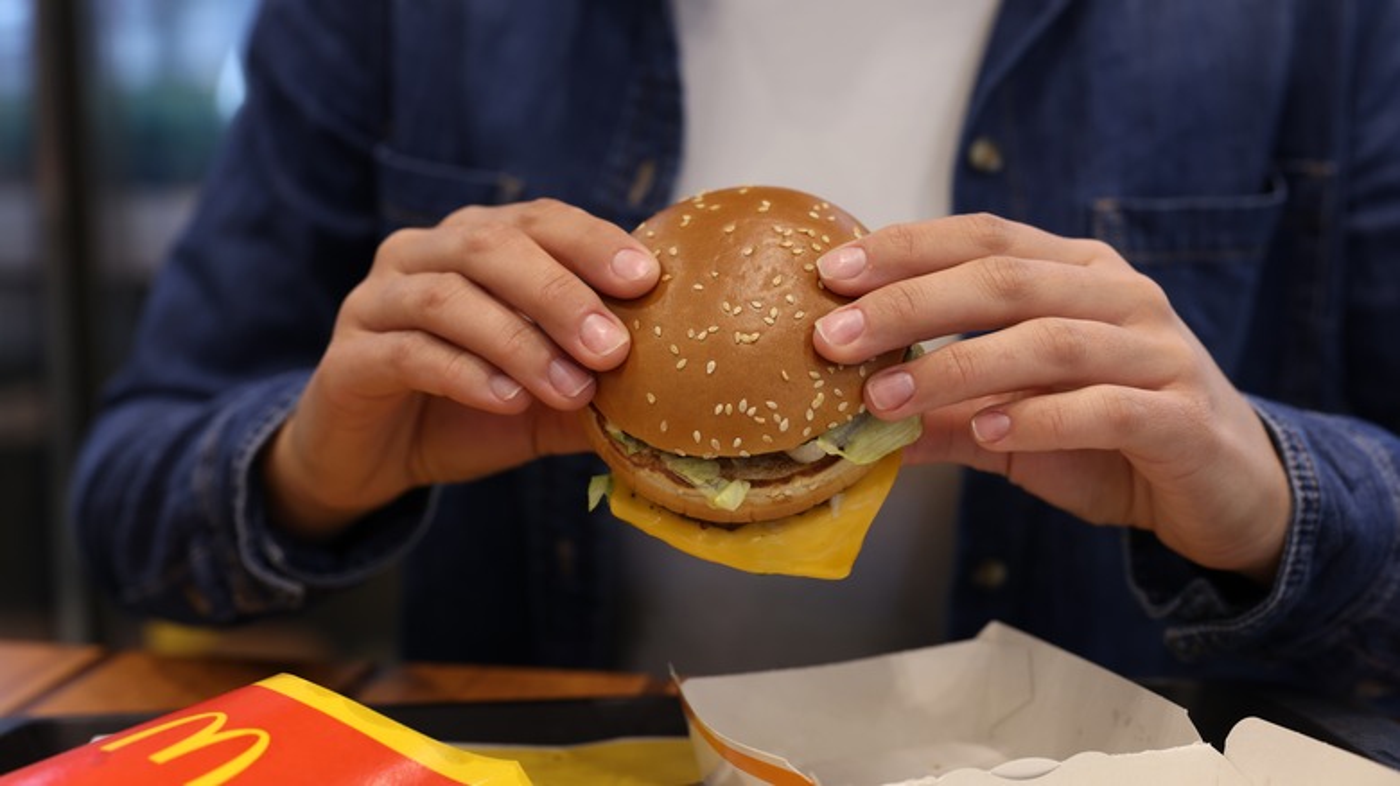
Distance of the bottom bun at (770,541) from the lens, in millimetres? approximately 542 millimetres
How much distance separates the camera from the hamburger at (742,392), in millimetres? approximately 526 millimetres
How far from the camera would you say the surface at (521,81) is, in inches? approximately 27.4 inches
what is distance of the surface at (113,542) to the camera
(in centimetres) approximately 69.5 centimetres
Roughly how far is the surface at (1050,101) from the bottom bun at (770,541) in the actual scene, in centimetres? approximately 22.4 centimetres
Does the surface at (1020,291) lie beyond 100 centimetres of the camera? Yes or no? no
